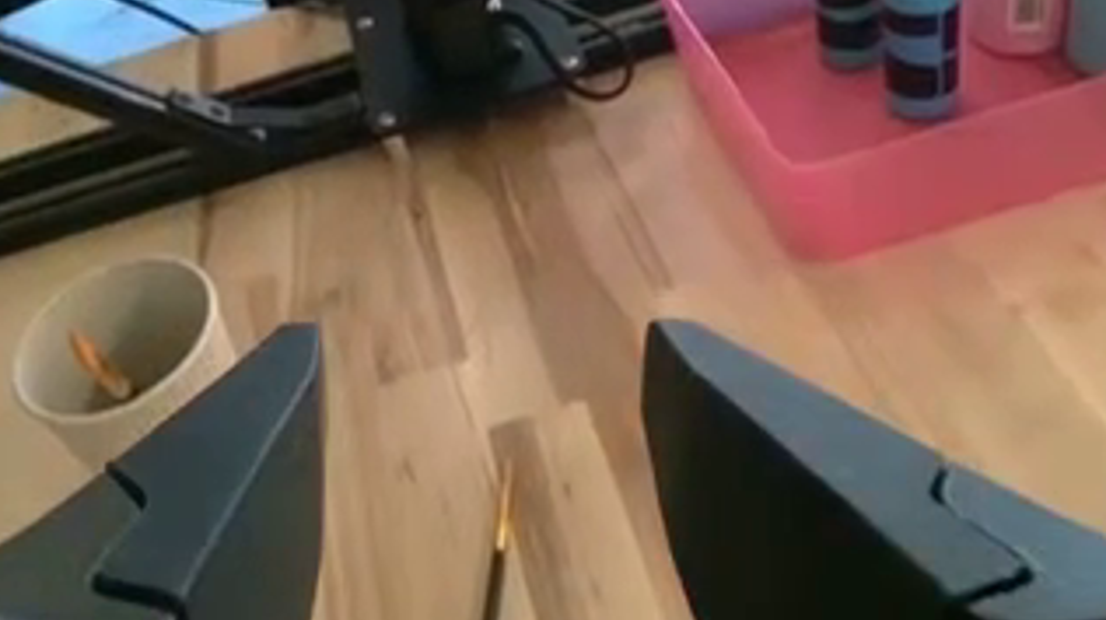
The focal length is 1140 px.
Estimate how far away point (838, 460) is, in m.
0.074
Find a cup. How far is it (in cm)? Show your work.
Position in the image: (138, 306)
Edges: (37, 418), (208, 278)
Span in pixels = √((208 − 37)² + (418 − 278)²) = 221 px
True span ≈ 8.1 cm
Distance = focal length × true span / span in pixels = 1140 × 8.1 / 221 = 41.8 cm
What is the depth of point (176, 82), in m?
0.760
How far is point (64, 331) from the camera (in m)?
0.449
